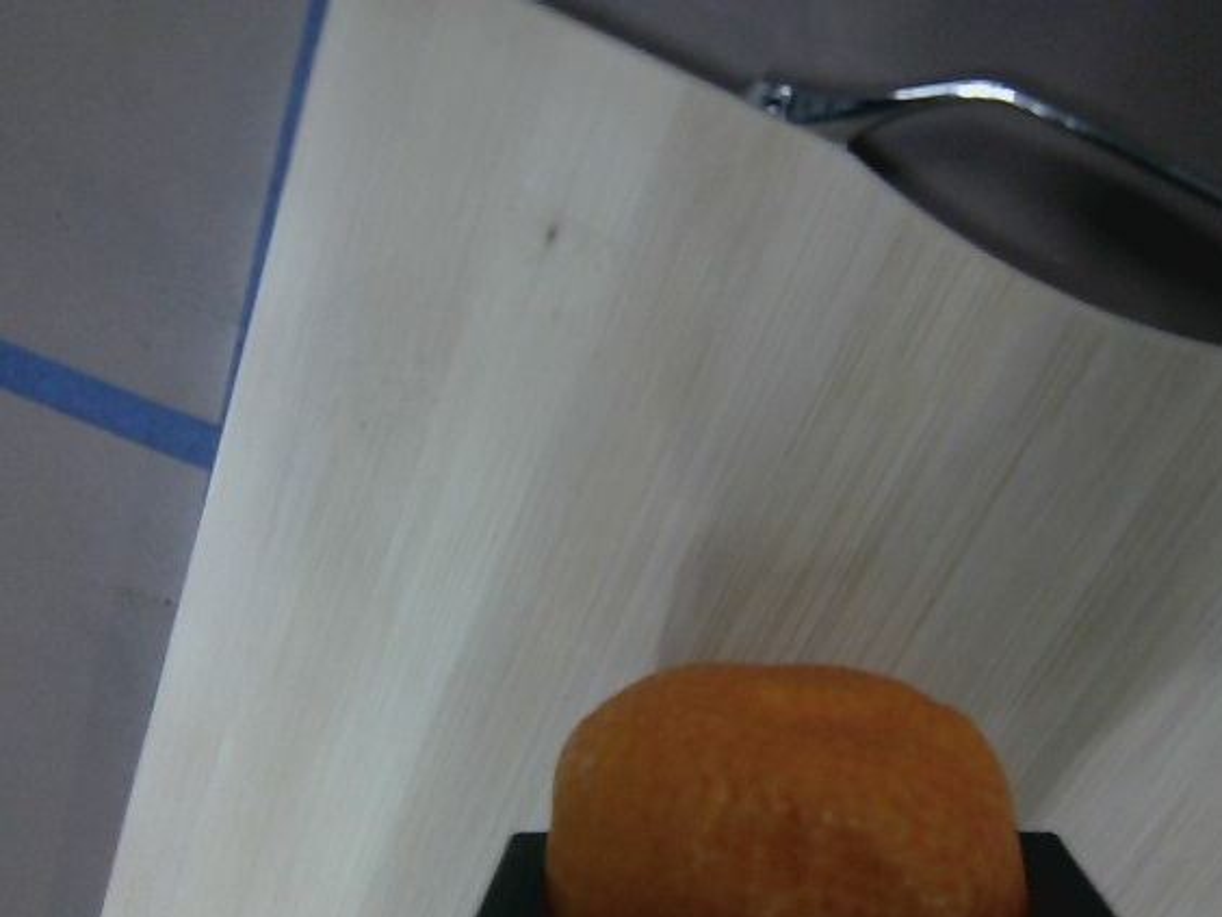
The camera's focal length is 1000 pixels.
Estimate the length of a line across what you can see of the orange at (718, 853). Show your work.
Real size ~ 6.3 cm
Edges: (549, 853), (1019, 853)
Apparent size = 1019 - 549 = 470 px
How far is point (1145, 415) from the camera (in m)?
0.166
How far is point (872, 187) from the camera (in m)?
0.159
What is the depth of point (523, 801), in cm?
20.4
